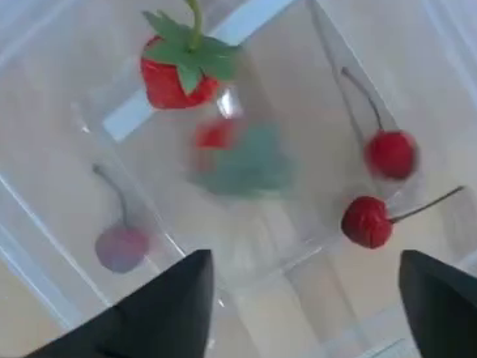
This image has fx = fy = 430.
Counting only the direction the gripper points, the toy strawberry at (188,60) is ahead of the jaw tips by 77 mm.
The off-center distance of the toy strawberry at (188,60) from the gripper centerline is 45 mm to the left.
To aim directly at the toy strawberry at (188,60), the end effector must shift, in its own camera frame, up.
